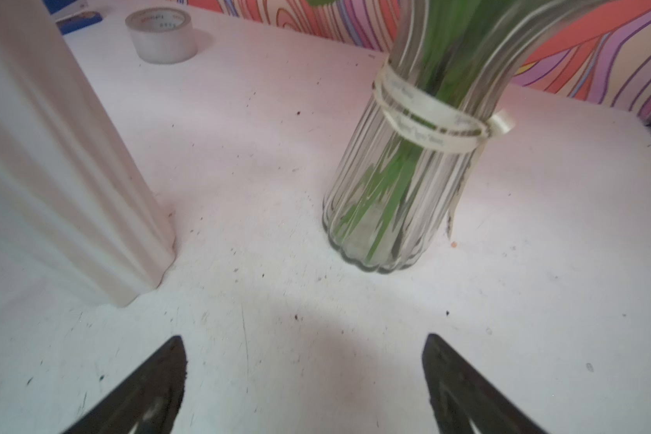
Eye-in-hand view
the tall white vase at (47, 149) to the tape roll at (159, 35) dist: 37.8 cm
depth at the tape roll: 40.5 cm
range to the tall white vase: 11.6 cm
